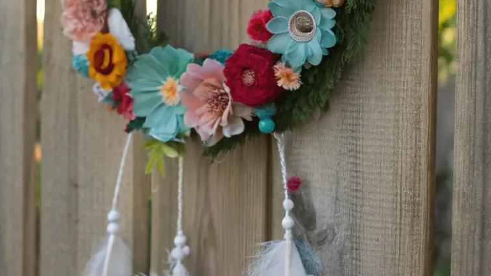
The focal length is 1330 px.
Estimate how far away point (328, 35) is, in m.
1.13
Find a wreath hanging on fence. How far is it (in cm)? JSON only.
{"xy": [216, 107], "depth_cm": 118.4}
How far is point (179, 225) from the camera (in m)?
1.25
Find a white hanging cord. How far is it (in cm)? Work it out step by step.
Location: (180, 235)
Opposite edges: (178, 270), (181, 155)
Span in pixels = √((181 - 178)² + (270 - 155)²) = 115 px
True span ≈ 10.7 cm
Distance from the camera = focal length × true span / span in pixels = 1330 × 10.7 / 115 = 123.7 cm
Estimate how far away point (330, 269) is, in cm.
118.6
